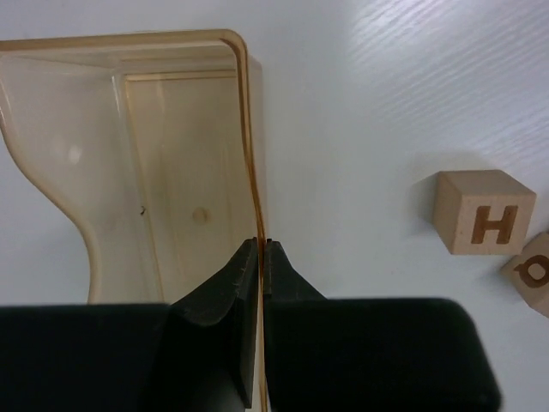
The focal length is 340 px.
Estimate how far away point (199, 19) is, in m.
0.143
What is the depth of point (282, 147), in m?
0.163
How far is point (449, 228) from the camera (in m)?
0.149
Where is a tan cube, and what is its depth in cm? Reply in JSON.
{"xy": [483, 208], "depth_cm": 13.7}
